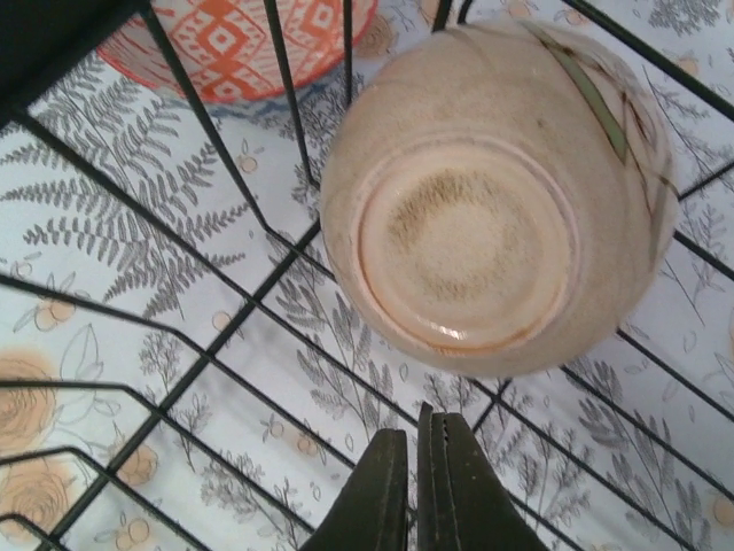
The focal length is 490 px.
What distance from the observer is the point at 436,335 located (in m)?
0.135

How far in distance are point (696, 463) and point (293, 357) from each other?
18.4cm

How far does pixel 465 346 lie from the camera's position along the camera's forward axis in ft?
0.432

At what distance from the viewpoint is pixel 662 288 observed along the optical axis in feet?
0.732

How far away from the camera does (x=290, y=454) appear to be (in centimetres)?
20.5

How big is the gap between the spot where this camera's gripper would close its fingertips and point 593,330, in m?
0.061

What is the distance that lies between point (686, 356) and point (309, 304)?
0.572 feet

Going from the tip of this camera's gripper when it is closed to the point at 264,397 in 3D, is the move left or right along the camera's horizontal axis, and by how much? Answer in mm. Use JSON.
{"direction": "left", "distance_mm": 51}

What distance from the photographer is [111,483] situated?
0.202 m

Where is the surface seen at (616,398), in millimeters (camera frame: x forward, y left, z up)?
(211, -112, -55)

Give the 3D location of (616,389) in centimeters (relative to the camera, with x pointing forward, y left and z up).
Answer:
(21.2, -11.2, -5.1)

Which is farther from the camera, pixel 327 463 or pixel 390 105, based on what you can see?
pixel 327 463

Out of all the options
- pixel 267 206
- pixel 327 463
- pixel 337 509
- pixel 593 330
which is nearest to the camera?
pixel 337 509

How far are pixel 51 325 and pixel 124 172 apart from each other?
0.240ft

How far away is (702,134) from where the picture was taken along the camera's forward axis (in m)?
0.241

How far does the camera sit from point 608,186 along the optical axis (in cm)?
11.1

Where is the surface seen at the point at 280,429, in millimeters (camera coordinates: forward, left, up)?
(207, 36, -64)

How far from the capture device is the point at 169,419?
208 millimetres

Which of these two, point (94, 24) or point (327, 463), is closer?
point (94, 24)

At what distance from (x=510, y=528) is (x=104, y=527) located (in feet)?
0.662

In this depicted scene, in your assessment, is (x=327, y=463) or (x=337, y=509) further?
(x=327, y=463)

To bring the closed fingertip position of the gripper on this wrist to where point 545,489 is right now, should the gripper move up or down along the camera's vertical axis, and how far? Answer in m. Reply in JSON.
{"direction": "down", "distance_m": 0.056}

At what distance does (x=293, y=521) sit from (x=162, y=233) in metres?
0.134

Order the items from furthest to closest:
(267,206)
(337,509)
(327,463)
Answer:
1. (267,206)
2. (327,463)
3. (337,509)

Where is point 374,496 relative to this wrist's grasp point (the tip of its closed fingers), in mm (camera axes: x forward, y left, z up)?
(-33, 8, 7)

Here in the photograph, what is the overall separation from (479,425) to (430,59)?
0.487 feet

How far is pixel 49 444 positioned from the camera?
0.674 feet
